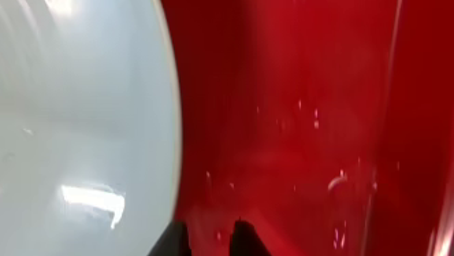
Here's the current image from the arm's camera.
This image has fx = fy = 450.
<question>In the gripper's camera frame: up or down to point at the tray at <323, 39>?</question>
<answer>Up.</answer>
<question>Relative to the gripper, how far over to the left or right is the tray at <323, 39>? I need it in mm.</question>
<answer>Right 27 millimeters.</answer>
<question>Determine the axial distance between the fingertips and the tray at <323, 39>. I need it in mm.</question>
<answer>28 millimeters.</answer>
